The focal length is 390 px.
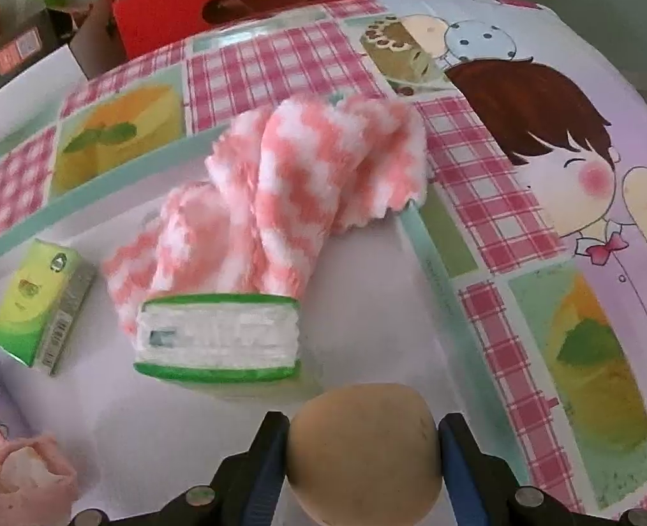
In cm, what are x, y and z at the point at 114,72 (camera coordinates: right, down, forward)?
(-18.8, -17.6, 28.6)

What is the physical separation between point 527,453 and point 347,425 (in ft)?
0.28

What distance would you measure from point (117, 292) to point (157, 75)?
19.3cm

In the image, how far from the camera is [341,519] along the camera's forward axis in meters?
0.09

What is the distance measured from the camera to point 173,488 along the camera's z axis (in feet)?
0.45

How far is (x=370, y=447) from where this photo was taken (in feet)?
0.32

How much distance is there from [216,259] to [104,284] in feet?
0.27

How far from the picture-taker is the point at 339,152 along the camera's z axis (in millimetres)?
141

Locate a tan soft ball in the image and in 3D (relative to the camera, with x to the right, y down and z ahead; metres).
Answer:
[365,458], at (0.011, 0.053, 0.097)

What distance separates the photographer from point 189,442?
0.14 metres

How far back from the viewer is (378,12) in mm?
283

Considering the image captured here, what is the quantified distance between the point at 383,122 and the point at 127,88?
0.24 meters

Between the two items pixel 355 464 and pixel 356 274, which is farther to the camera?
pixel 356 274

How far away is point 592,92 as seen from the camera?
0.21 metres

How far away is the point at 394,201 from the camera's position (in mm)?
157

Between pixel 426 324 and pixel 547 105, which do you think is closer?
pixel 426 324

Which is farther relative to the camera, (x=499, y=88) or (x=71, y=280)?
(x=499, y=88)

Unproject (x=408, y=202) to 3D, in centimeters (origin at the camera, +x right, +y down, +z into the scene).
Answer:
(3.4, -2.5, 15.5)
